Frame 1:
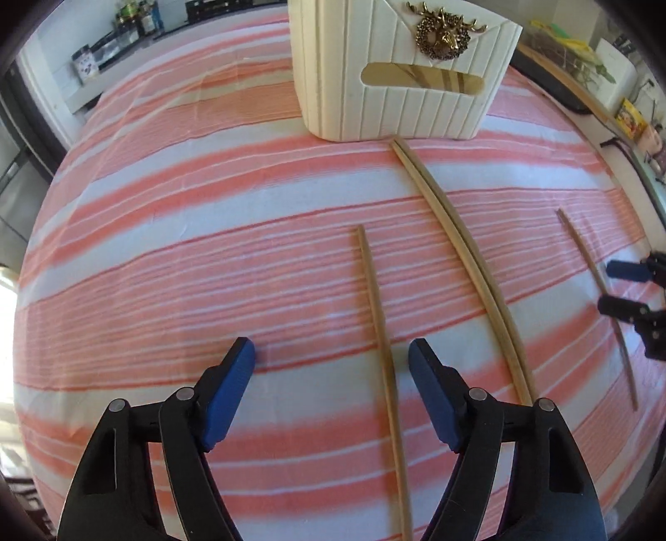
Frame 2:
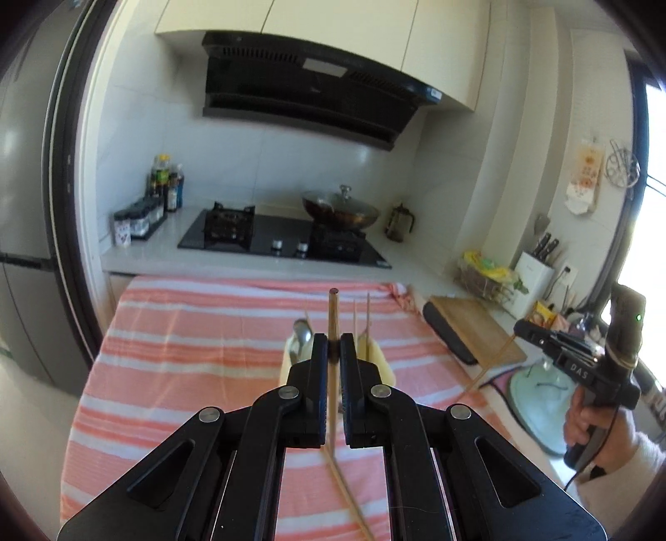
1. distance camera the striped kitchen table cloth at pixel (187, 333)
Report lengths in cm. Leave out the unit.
48.8
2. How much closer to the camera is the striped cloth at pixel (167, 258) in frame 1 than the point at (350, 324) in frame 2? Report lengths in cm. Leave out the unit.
53.5
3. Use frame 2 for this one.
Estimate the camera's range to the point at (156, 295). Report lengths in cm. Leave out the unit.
55.7
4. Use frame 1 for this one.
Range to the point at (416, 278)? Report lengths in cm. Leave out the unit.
13.1
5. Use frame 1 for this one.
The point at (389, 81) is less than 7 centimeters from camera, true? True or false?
false
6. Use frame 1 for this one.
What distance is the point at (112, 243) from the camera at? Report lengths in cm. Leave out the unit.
13.7
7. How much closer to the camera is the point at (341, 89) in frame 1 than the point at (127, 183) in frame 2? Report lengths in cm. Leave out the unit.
50.6
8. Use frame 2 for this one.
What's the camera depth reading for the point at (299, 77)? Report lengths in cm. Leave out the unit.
75.8
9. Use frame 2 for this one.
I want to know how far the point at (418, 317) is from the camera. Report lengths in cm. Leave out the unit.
77.2
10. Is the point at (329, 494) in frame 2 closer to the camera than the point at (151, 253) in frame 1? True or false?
false
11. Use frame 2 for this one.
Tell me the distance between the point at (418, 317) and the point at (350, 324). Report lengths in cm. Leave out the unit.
25.0
